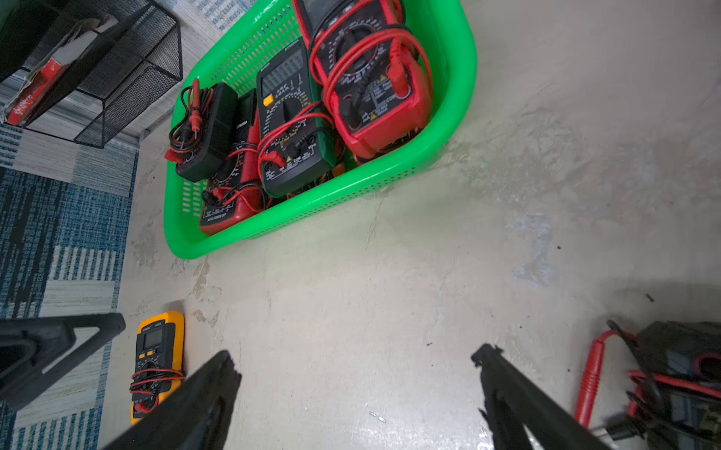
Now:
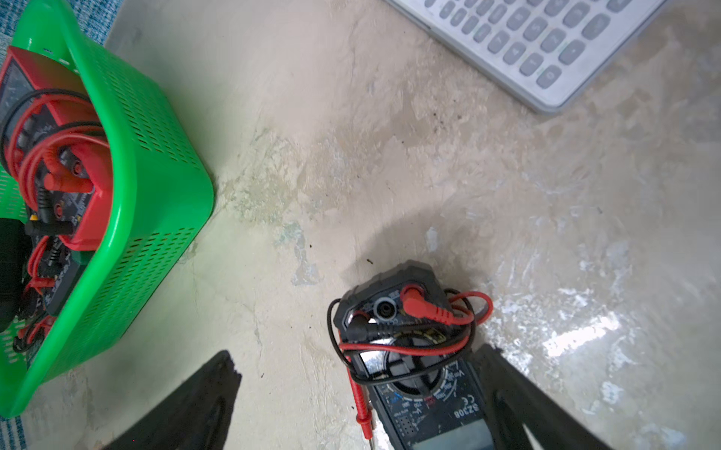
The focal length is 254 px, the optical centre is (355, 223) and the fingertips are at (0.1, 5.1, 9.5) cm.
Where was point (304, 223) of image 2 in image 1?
[559, 221]
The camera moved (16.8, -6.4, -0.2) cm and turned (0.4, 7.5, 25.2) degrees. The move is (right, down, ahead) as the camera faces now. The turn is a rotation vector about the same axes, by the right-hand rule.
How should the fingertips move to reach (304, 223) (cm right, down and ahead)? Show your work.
Same point in image 1: (559, 221)
Lens distortion: small
With the camera's turn undone = (559, 221) rotated by (-0.4, -7.5, -25.2) degrees = (492, 150)
Disparity in x = 492 - 304 = 188 px
Pixels from centre = 492 - 355 = 137 px
Depth = (focal length * move right - pixels from centre * move ahead) / disparity = (254 * 16.8 - 137 * (-0.2)) / 188 = (4267.2 - (-27.4)) / 188 = 4294.6 / 188 = 22.8 cm
Right of the camera = (x - centre x) * depth / focal length = (304 - 355) * 22.8 / 254 = -4.6 cm
Down from the camera = (y - centre y) * depth / focal length = (223 - 223) * 22.8 / 254 = 0.0 cm
From the fingertips = (right, down, depth) - fingertips = (-4.6, 0.0, 22.8) - (0.1, 5.1, 9.5) = (-4.7, -5.1, 13.3) cm
Between the fingers? no
